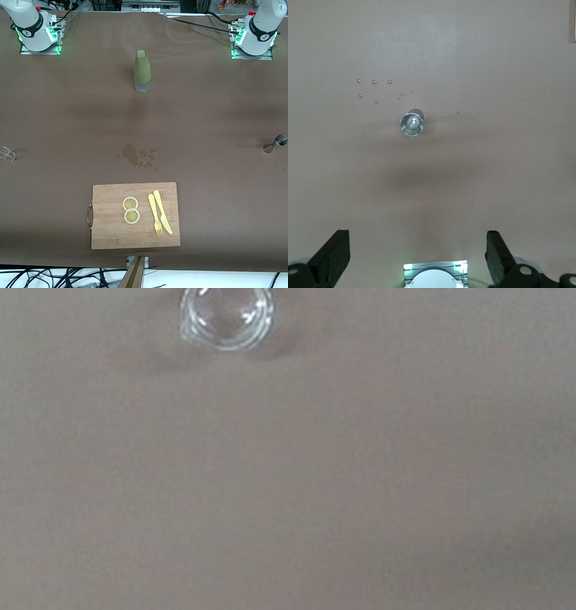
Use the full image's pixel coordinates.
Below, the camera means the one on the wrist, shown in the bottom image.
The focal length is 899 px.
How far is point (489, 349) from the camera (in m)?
0.54
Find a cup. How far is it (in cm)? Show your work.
Location: (231, 312)
Endpoints: (181, 309), (273, 309)
Size in pixels = 273 - 181 = 92 px
Real size ≈ 5.5 cm
Depth = focal length × real size / size in pixels = 899 × 5.5 / 92 = 53.7 cm
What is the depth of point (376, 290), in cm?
53.3
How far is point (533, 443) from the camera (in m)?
0.56
